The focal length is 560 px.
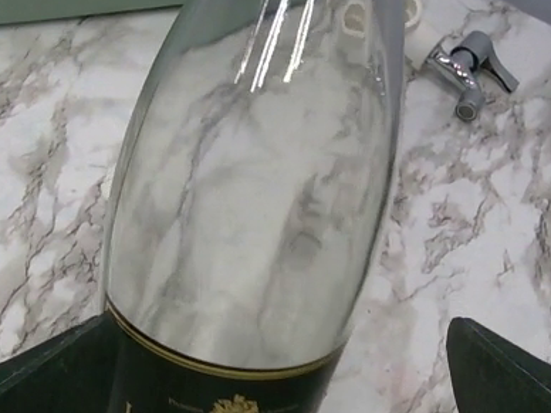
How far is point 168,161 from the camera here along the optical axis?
143 mm

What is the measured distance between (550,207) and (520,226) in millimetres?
37

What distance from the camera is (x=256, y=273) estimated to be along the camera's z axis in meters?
0.142

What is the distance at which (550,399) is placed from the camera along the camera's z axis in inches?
3.32

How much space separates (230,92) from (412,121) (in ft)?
1.228

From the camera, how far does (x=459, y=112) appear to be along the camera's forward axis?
0.492m

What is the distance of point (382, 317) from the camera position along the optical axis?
388 millimetres

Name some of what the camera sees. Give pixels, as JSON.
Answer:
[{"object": "clear bottle", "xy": [253, 268]}]

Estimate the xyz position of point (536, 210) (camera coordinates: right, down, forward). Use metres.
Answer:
(0.216, 0.003, 0.450)

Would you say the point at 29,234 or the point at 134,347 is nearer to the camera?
the point at 134,347

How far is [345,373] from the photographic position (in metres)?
0.363

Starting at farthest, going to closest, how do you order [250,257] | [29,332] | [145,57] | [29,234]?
[145,57]
[29,234]
[29,332]
[250,257]

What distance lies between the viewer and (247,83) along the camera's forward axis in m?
0.137

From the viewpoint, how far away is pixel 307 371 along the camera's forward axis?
0.157 m

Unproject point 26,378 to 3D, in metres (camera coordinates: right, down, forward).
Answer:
(-0.046, 0.031, 0.101)

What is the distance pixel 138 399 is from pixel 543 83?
507mm

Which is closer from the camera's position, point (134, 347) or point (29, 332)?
point (134, 347)

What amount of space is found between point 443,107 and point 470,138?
0.126ft
